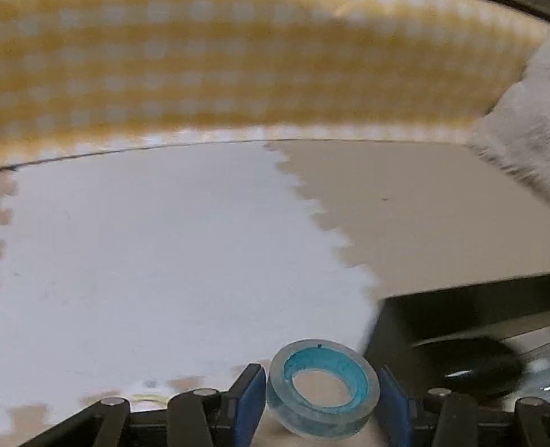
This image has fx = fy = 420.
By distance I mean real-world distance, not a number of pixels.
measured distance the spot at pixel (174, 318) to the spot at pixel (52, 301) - 92 millimeters
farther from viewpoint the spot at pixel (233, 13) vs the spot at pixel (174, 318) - The spot at pixel (233, 13)
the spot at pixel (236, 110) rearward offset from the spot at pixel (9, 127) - 89 millimeters
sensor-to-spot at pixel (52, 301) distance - 264 millimeters
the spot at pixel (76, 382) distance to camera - 218 millimeters
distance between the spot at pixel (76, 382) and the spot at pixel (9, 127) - 303 millimeters
